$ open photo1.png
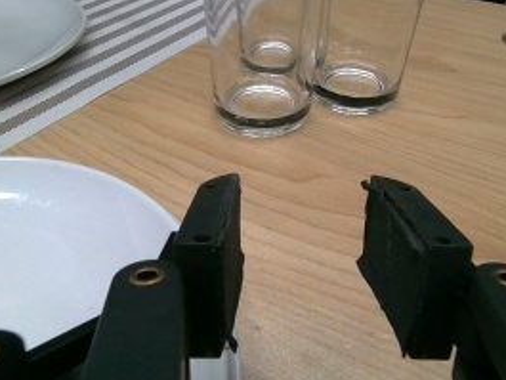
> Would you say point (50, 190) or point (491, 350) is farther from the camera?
Point (50, 190).
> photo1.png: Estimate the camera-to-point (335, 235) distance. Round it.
0.18 m.
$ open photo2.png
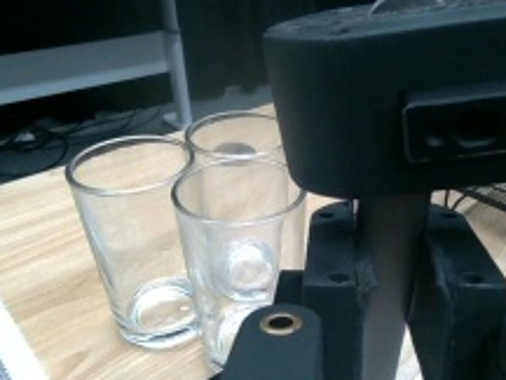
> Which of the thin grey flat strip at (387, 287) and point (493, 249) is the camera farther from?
Point (493, 249).
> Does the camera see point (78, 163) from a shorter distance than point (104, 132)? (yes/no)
Yes.
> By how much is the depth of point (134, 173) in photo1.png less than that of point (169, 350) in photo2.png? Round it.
0.09 m.
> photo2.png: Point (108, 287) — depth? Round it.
0.29 m.
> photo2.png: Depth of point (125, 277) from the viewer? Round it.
0.28 m.
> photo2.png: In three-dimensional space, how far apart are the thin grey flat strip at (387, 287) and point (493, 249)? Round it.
0.29 m.
